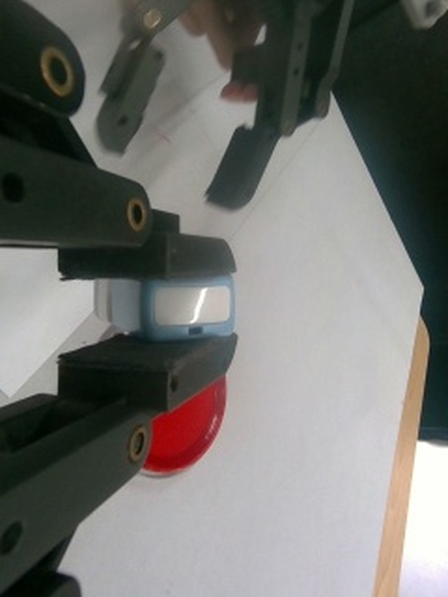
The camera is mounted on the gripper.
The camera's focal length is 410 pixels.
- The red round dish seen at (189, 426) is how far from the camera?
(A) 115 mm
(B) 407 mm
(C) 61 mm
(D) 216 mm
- (D) 216 mm
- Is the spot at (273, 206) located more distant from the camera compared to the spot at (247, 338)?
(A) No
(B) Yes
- (B) Yes
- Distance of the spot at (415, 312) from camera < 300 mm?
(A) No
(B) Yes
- (A) No
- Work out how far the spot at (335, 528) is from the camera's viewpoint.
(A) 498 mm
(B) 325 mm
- (B) 325 mm
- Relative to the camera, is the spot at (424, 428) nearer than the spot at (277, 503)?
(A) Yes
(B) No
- (B) No
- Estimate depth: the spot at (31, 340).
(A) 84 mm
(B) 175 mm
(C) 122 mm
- (B) 175 mm
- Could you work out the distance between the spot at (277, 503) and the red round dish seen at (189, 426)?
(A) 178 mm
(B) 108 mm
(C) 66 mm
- (B) 108 mm
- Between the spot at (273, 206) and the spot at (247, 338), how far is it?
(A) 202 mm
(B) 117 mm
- (B) 117 mm
